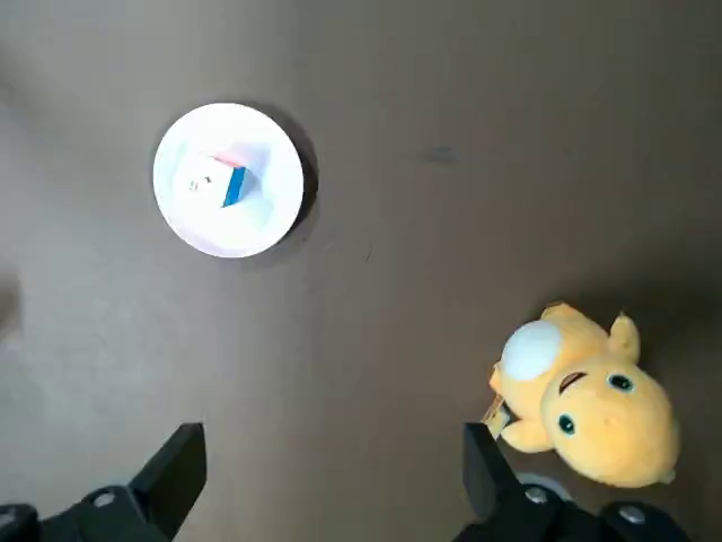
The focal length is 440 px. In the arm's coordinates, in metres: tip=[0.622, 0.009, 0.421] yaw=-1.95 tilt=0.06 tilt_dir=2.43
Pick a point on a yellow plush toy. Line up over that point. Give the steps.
Yellow plush toy: at (578, 392)
Spot straight below the gripper: (363, 259)
Gap right in the image: about 0.195 m
Gap up in the image: about -0.092 m
Image right, in the arm's axes = (cos(yaw), sin(yaw)) = (cos(-1.95), sin(-1.95)) = (-0.370, -0.929)
Image up, in the arm's axes = (-sin(yaw), cos(yaw)) = (0.929, -0.370)
Move = gap right * image right + gap up * image up = 0.195 * (-0.370, -0.929) + (-0.092) * (0.929, -0.370) = (-0.158, -0.147) m
Target = tip + move = (0.622, 0.009) + (-0.158, -0.147) = (0.464, -0.138) m
Distance to move = sqrt((-0.158)^2 + (-0.147)^2) = 0.216 m
Lined up to begin with (within 0.02 m)? 0.216 >= 0.02, so no
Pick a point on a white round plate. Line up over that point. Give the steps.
White round plate: at (227, 219)
Spot straight below the gripper: (363, 259)
Gap right in the image: about -0.172 m
Gap up in the image: about 0.053 m
Image right, in the arm's axes = (cos(yaw), sin(yaw)) = (cos(-1.95), sin(-1.95)) = (-0.370, -0.929)
Image up, in the arm's axes = (-sin(yaw), cos(yaw)) = (0.929, -0.370)
Move = gap right * image right + gap up * image up = -0.172 * (-0.370, -0.929) + 0.053 * (0.929, -0.370) = (0.113, 0.140) m
Target = tip + move = (0.622, 0.009) + (0.113, 0.140) = (0.735, 0.149) m
Distance to move = sqrt(0.113^2 + 0.140^2) = 0.180 m
Lined up to begin with (within 0.02 m)? 0.180 >= 0.02, so no
